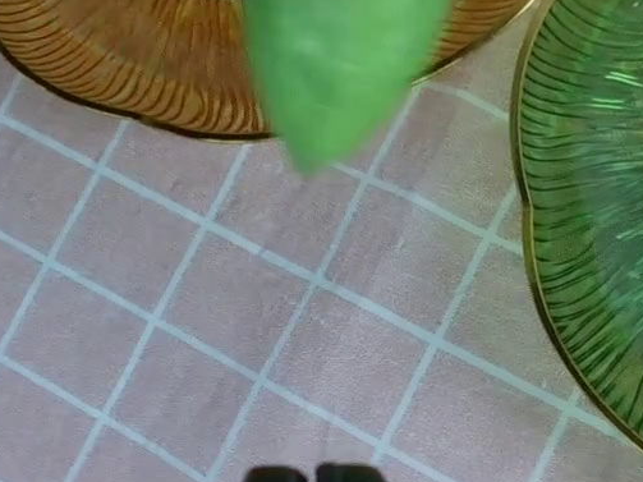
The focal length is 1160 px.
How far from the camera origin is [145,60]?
42.4 cm

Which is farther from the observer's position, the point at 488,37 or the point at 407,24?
the point at 488,37

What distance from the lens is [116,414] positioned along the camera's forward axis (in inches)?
16.24

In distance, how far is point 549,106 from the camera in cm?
37.4

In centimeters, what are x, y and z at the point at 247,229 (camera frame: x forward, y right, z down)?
(41.5, -2.7, -0.4)

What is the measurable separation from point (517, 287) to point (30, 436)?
183 millimetres

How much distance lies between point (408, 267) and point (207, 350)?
7.7 cm

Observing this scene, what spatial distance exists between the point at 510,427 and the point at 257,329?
93mm

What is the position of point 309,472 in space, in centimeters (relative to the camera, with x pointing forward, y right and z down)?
(39.6, -0.4, 7.9)

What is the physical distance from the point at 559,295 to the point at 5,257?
8.15 inches

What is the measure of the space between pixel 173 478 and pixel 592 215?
168 millimetres

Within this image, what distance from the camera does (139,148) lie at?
16.95 inches

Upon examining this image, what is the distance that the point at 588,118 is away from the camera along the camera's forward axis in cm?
38.0

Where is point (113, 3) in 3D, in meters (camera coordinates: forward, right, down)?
(0.431, -0.078, -0.089)

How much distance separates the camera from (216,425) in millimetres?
404

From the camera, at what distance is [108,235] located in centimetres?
42.7

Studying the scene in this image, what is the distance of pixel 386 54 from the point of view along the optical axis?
23.0cm

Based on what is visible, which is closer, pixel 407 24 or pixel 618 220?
pixel 407 24

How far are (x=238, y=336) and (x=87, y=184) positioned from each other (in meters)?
0.08

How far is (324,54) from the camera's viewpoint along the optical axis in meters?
0.23
